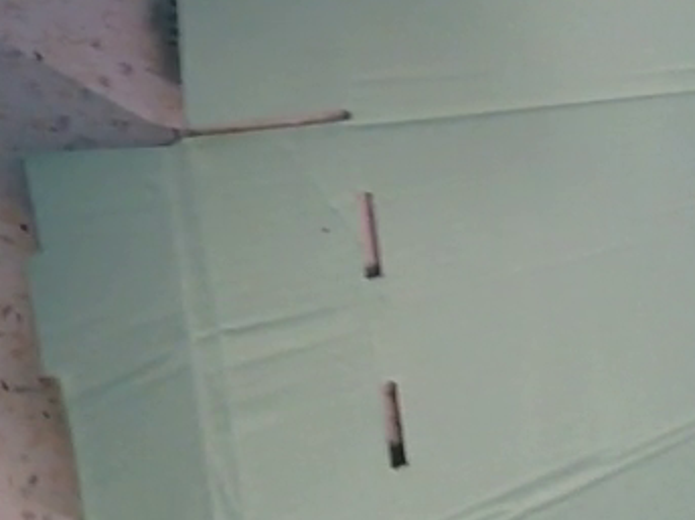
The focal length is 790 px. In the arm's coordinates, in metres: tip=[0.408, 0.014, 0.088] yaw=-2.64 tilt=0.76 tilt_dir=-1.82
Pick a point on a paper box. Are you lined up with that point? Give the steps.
Paper box: at (491, 249)
Where the gripper would land, going straight down: (132, 355)
Offset right in the picture ≈ 0.095 m
Offset up in the picture ≈ 0.020 m
Picture right, in the arm's axes = (cos(yaw), sin(yaw)) = (cos(-2.64), sin(-2.64)) = (-0.877, -0.481)
Picture up, in the arm's axes = (-sin(yaw), cos(yaw)) = (0.481, -0.877)
Move = offset right × picture right + offset up × picture up = 0.095 × (-0.877, -0.481) + 0.020 × (0.481, -0.877) = (-0.074, -0.063) m
Goal = tip + move = (0.408, 0.014) + (-0.074, -0.063) = (0.334, -0.049) m
Distance to move = √((-0.074)² + (-0.063)²) = 0.097 m
Lined up (within 0.02 m)? 0.097 ≥ 0.02, so no
